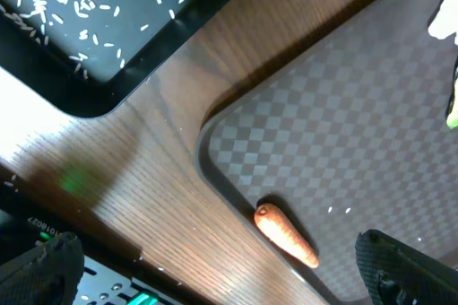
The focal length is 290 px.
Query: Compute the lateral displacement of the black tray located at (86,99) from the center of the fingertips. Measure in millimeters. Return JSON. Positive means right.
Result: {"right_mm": -88}
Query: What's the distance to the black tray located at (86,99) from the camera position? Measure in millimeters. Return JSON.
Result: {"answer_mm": 197}
